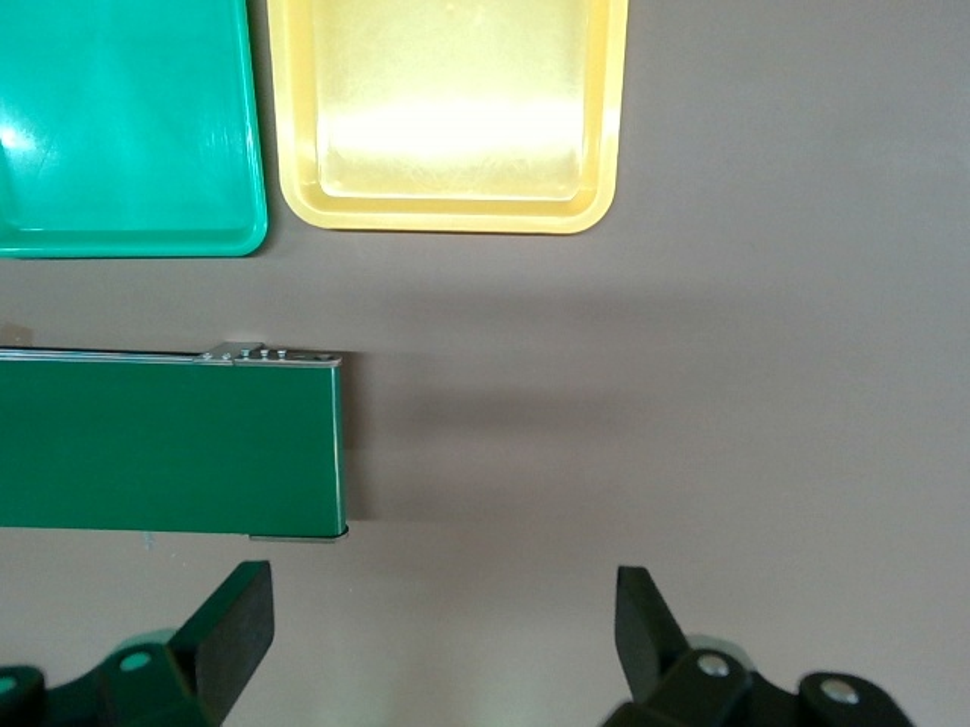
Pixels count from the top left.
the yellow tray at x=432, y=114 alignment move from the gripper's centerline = Left by 0.031 metres / up by 0.225 metres
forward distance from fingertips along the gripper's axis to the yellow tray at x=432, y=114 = 0.336 metres
